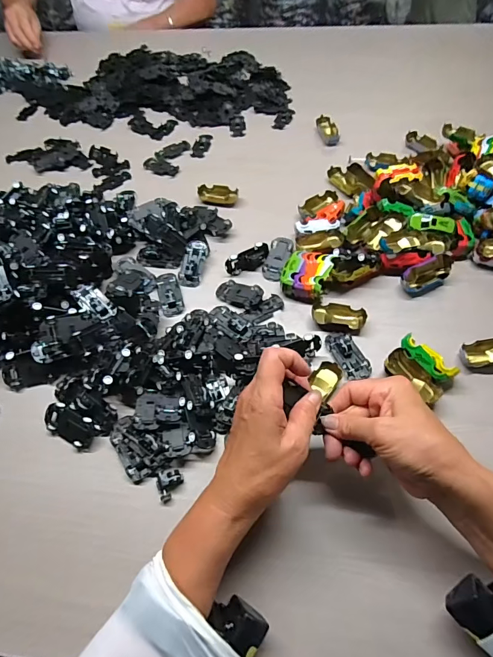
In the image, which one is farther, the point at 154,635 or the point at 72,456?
the point at 72,456

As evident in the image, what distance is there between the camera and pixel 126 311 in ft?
1.600

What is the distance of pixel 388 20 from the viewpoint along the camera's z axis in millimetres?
1802

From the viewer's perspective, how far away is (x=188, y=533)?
299 millimetres

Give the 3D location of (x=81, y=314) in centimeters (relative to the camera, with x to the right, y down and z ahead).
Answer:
(-19.6, -1.7, 45.7)

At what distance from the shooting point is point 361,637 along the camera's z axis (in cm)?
31.8

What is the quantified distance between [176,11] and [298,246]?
999 mm

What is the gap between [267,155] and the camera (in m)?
0.686

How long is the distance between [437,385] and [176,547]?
0.994ft

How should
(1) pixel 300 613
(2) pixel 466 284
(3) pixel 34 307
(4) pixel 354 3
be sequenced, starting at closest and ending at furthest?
(1) pixel 300 613
(3) pixel 34 307
(2) pixel 466 284
(4) pixel 354 3

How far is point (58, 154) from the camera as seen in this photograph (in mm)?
687

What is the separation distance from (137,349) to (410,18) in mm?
2038

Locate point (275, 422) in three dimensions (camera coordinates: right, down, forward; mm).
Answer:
(23, 74, 303)

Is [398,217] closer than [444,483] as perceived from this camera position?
No

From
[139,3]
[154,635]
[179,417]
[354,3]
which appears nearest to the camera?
[154,635]

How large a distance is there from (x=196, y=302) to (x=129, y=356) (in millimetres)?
122

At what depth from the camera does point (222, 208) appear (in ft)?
1.954

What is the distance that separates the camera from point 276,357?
31.9 cm

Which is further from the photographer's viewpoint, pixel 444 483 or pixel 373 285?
pixel 373 285

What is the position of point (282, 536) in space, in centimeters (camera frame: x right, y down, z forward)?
(3.4, 19.4, 35.9)

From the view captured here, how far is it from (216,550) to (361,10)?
2315 millimetres

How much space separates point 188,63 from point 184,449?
83.4 cm

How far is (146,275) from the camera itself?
51.8 cm
